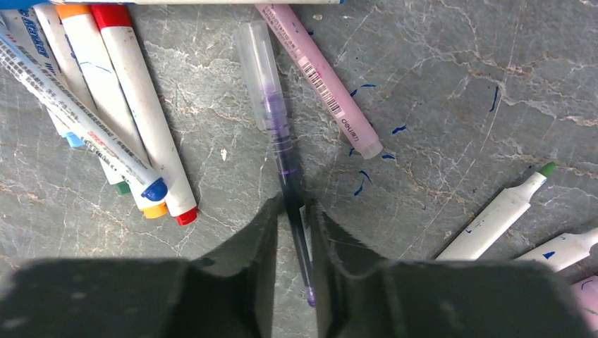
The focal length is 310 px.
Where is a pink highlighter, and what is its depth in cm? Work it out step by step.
Position in the image: (279, 15)
Endpoints: (310, 84), (331, 69)
Size in pixels = √((331 − 310)² + (84 − 69)²) = 26 px
Real size ≈ 1.1 cm
Depth = focal length × real size / size in pixels = 310 × 1.1 / 26 = 13.1 cm
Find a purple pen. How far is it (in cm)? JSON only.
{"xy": [252, 36], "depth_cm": 12.5}
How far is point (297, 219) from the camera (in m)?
0.149
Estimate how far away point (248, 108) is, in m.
0.140
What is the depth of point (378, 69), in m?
0.132
